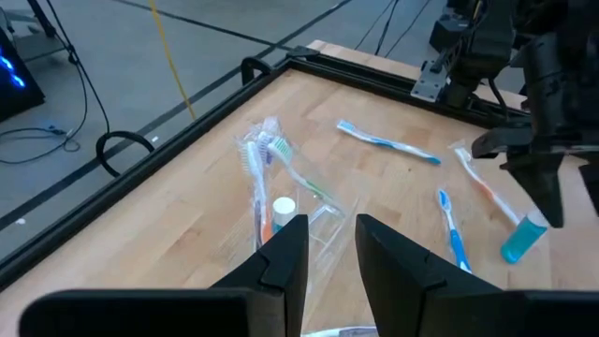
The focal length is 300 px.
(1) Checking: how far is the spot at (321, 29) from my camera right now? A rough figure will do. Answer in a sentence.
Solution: The spot at (321, 29) sits 3.05 m from the camera.
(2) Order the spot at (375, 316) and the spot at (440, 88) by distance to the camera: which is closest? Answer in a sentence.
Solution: Between the spot at (375, 316) and the spot at (440, 88), the one more in the foreground is the spot at (375, 316).
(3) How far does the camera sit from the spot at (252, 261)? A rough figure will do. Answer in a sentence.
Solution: The z-distance from the camera to the spot at (252, 261) is 0.07 m.
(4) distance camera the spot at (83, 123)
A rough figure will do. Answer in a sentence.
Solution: In this image, the depth of the spot at (83, 123) is roughly 1.83 m.
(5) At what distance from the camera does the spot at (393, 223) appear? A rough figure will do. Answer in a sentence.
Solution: The distance from the camera to the spot at (393, 223) comes out to 0.41 m.
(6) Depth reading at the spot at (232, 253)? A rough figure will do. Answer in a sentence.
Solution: The picture puts the spot at (232, 253) at a depth of 0.37 m.
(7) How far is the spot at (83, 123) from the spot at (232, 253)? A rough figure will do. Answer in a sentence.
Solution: The distance of the spot at (83, 123) from the spot at (232, 253) is about 1.97 m.
